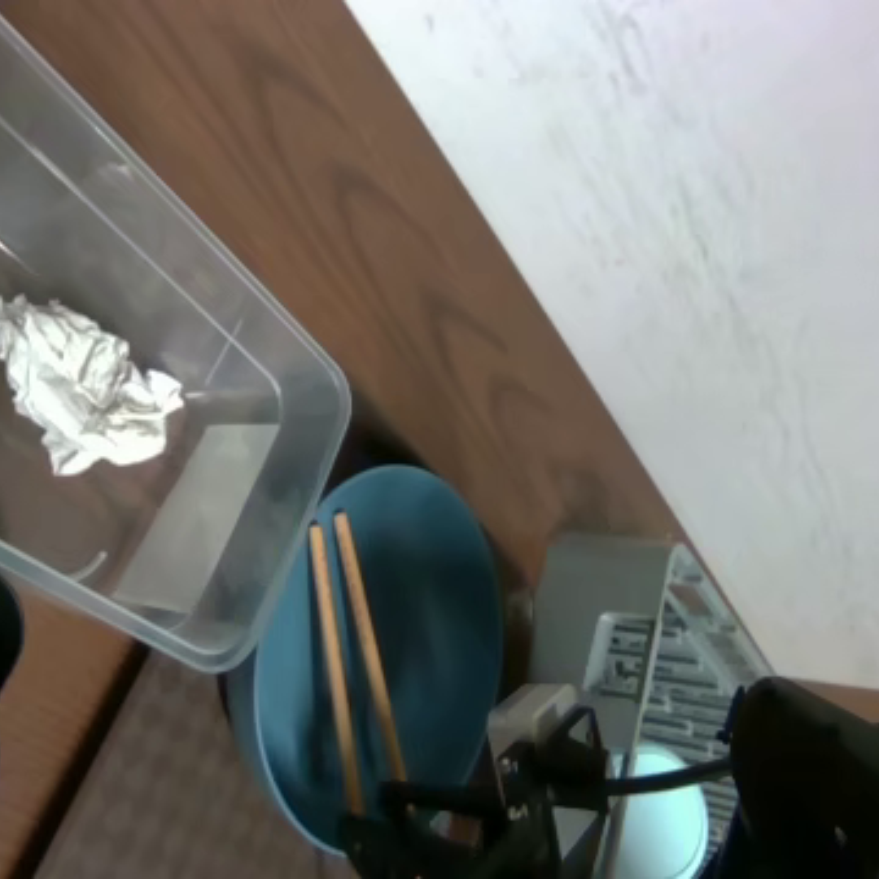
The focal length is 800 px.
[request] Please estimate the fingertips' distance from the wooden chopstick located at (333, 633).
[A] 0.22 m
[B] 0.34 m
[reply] [B]
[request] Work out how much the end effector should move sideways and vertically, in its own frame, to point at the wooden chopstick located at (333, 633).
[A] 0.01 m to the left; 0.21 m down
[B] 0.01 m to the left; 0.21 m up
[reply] [A]
